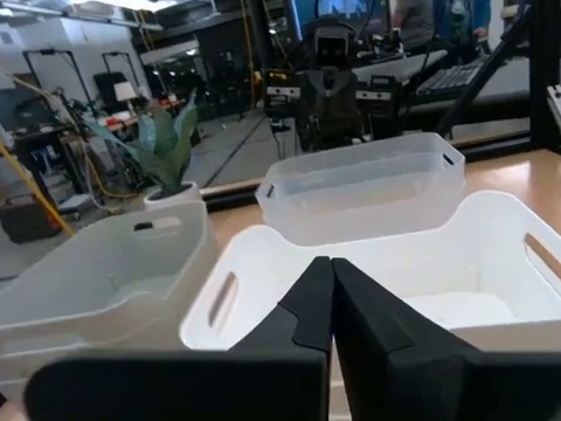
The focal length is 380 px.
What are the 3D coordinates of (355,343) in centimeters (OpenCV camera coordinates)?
(1.6, 2.7, 7.7)

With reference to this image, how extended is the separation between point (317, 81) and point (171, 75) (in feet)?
14.906

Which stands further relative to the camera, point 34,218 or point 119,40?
point 119,40

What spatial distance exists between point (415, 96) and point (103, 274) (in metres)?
0.823

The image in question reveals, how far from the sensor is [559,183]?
52.1 cm

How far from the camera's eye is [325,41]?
51.6cm

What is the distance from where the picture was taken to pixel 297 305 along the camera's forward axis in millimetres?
76

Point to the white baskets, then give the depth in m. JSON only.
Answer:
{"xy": [408, 275], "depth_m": 0.280}

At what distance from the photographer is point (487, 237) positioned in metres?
0.254

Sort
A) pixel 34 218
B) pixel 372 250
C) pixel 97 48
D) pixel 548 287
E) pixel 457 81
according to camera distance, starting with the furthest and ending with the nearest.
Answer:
pixel 97 48
pixel 34 218
pixel 457 81
pixel 372 250
pixel 548 287

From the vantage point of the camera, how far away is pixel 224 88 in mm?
4673

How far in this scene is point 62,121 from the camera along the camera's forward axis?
383.8 centimetres

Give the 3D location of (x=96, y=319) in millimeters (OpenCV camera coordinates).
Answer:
(-112, 67, 233)

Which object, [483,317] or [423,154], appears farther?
[423,154]

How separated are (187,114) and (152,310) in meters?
0.462

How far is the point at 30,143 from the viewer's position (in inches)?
145.34

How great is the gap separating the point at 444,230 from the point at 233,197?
1.774ft

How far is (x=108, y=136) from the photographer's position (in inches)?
24.97
